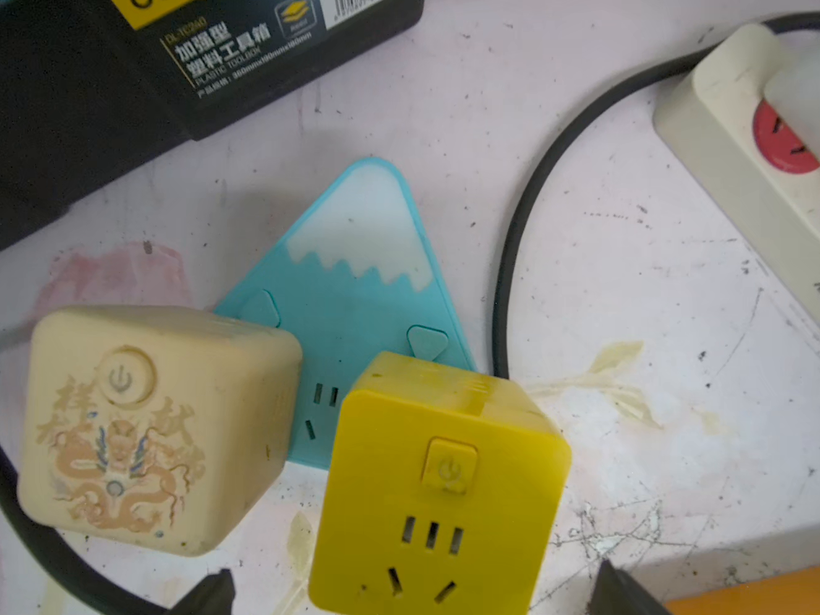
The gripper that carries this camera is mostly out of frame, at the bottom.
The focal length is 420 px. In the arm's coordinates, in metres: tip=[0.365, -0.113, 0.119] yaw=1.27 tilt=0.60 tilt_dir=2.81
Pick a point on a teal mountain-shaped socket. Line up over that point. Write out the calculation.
Teal mountain-shaped socket: pixel (362, 256)
Where the gripper would land: (414, 575)
Gap right in the picture ≈ -0.018 m
Gap up in the picture ≈ 0.096 m
Picture right, in the arm's axes = (cos(yaw), sin(yaw)) = (cos(1.27), sin(1.27)) = (0.296, 0.955)
Picture up, in the arm's axes = (-sin(yaw), cos(yaw)) = (-0.955, 0.296)
Move = gap right × picture right + gap up × picture up = -0.018 × (0.296, 0.955) + 0.096 × (-0.955, 0.296) = (-0.097, 0.011) m
New position = tip + move = (0.365, -0.113) + (-0.097, 0.011) = (0.268, -0.102) m
Length of the move = √((-0.097)² + 0.011²) = 0.098 m
Lined up before the move (within 0.02 m)? 0.098 ≥ 0.02, so no
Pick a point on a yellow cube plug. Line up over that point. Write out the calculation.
Yellow cube plug: pixel (439, 502)
Where the gripper would land: (414, 575)
Gap right in the picture ≈ 0.007 m
Gap up in the picture ≈ 0.019 m
Picture right, in the arm's axes = (cos(yaw), sin(yaw)) = (cos(1.27), sin(1.27)) = (0.296, 0.955)
Picture up, in the arm's axes = (-sin(yaw), cos(yaw)) = (-0.955, 0.296)
Move = gap right × picture right + gap up × picture up = 0.007 × (0.296, 0.955) + 0.019 × (-0.955, 0.296) = (-0.016, 0.012) m
New position = tip + move = (0.365, -0.113) + (-0.016, 0.012) = (0.349, -0.101) m
Length of the move = √((-0.016)² + 0.012²) = 0.02000 m
Lined up before the move (within 0.02 m)? 0.02000 ≥ 0.02, so no
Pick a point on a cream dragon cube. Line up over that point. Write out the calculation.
Cream dragon cube: pixel (152, 430)
Where the gripper would land: (414, 575)
Gap right in the picture ≈ -0.067 m
Gap up in the picture ≈ 0.036 m
Picture right, in the arm's axes = (cos(yaw), sin(yaw)) = (cos(1.27), sin(1.27)) = (0.296, 0.955)
Picture up, in the arm's axes = (-sin(yaw), cos(yaw)) = (-0.955, 0.296)
Move = gap right × picture right + gap up × picture up = -0.067 × (0.296, 0.955) + 0.036 × (-0.955, 0.296) = (-0.054, -0.053) m
New position = tip + move = (0.365, -0.113) + (-0.054, -0.053) = (0.311, -0.166) m
Length of the move = √((-0.054)² + (-0.053)²) = 0.076 m
Lined up before the move (within 0.02 m)? 0.076 ≥ 0.02, so no
